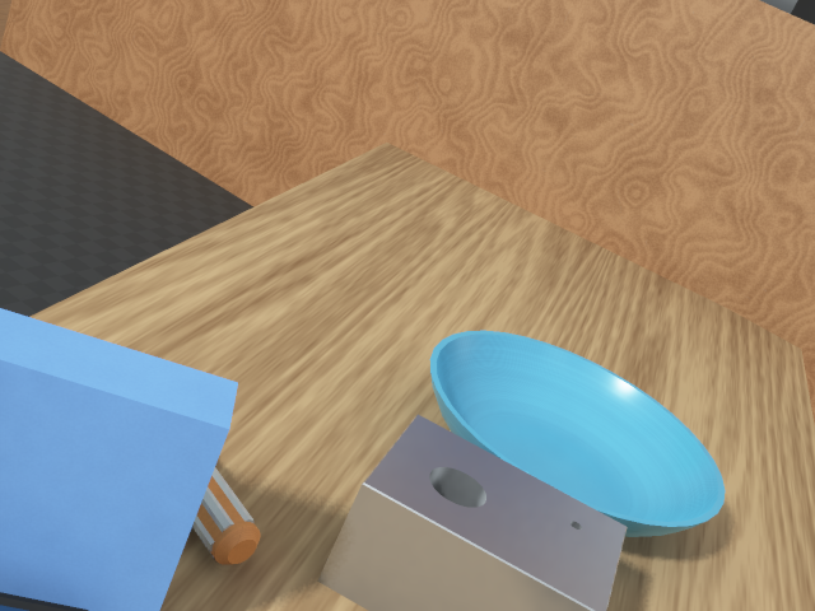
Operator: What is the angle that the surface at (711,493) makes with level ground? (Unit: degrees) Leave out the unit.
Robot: 60
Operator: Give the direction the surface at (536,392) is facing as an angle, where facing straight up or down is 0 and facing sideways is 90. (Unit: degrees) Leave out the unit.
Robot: 37
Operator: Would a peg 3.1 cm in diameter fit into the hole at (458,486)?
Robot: nope
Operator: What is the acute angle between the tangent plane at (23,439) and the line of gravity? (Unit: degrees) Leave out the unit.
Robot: 0
